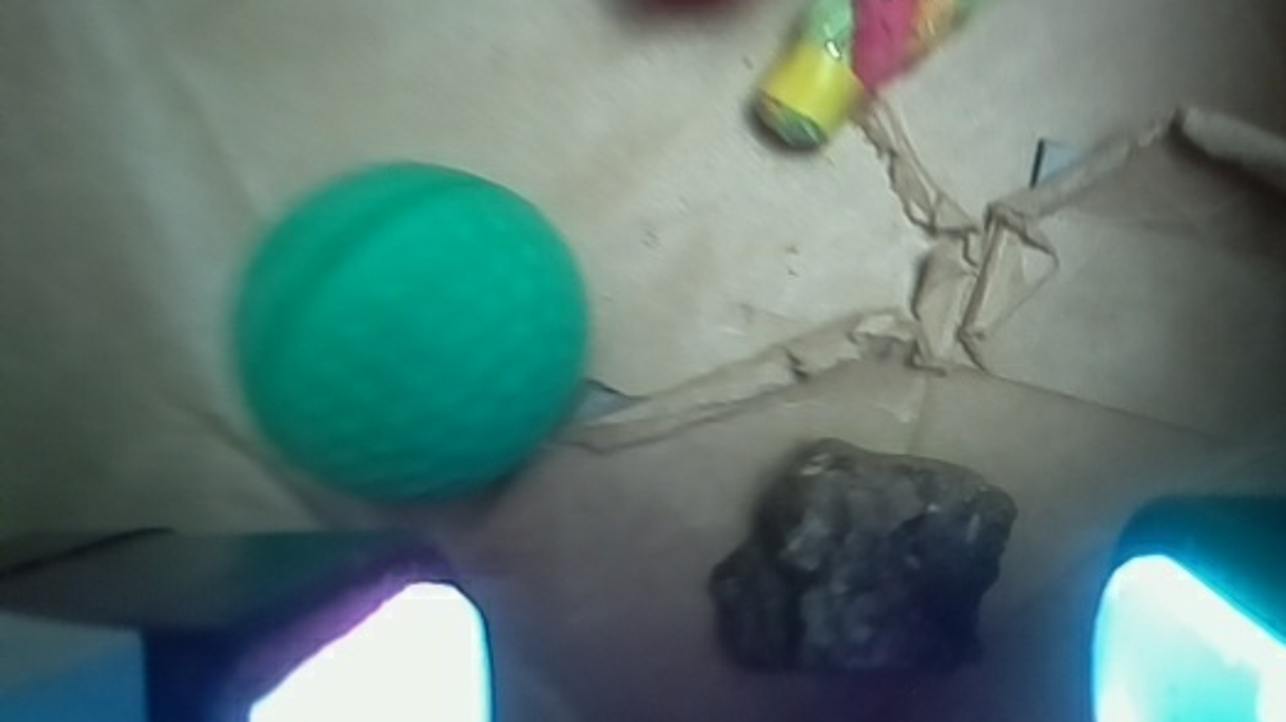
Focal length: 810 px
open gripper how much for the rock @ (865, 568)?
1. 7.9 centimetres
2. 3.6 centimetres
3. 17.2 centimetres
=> 2
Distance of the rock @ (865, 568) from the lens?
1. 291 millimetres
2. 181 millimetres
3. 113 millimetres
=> 3
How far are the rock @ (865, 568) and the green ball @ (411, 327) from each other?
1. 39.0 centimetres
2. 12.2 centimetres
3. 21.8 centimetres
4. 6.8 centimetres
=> 4
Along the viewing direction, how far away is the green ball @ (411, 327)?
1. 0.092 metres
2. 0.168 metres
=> 1
